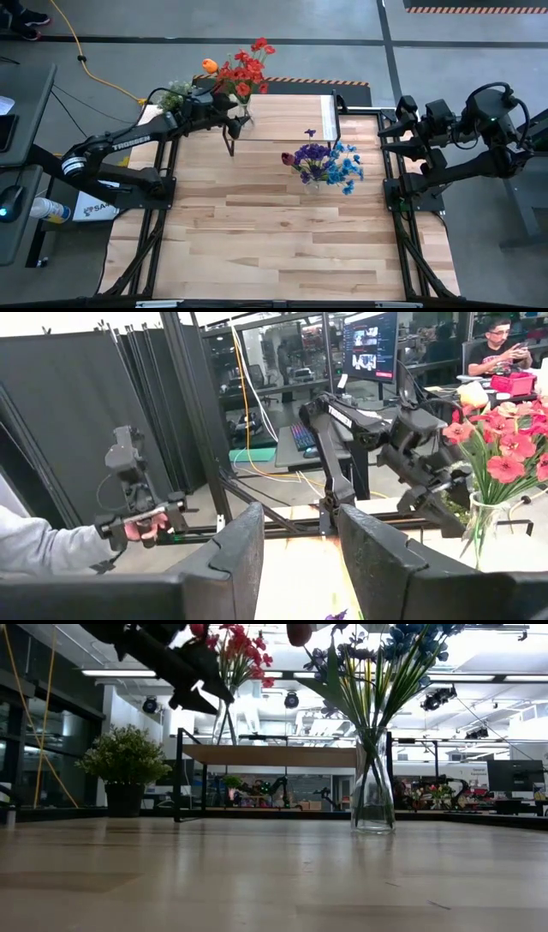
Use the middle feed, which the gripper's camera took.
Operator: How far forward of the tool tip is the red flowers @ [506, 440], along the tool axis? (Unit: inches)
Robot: approximately 10in
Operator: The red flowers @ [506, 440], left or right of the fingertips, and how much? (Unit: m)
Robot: 0.28m to the right
